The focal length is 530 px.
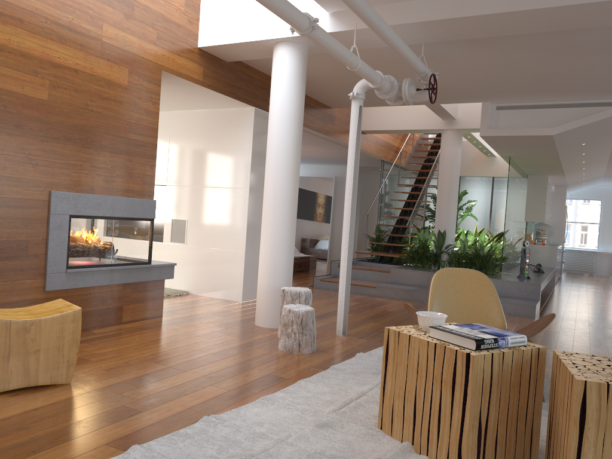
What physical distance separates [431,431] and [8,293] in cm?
295

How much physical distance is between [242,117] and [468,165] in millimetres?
7586

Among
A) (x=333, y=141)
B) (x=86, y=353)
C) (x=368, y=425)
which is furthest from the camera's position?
(x=333, y=141)

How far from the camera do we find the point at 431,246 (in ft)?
30.8

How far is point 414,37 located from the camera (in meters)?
4.51

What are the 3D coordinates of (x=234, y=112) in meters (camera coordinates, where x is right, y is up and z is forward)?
(-0.85, 1.38, 6.27)

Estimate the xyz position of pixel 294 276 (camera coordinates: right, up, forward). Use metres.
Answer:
(-0.19, -0.82, 9.31)

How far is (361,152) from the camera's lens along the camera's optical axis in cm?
956

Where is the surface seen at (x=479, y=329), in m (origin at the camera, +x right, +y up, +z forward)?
(0.80, -0.46, 2.45)

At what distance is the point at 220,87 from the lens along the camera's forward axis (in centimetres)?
554

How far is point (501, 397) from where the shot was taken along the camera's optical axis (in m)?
2.25

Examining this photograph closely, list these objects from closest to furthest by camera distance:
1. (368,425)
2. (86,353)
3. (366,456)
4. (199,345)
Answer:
(366,456), (368,425), (86,353), (199,345)

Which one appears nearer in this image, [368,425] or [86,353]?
[368,425]

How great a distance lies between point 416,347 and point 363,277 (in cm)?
584

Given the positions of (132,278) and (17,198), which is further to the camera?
(132,278)

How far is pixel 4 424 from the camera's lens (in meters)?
2.40

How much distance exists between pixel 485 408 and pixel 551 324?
4.43 metres

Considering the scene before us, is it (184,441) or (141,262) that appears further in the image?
(141,262)

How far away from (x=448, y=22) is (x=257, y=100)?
8.69 ft

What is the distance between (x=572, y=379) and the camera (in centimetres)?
194

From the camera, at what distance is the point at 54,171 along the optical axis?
389 centimetres

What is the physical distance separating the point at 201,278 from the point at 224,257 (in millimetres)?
433

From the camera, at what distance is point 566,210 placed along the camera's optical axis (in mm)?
13275
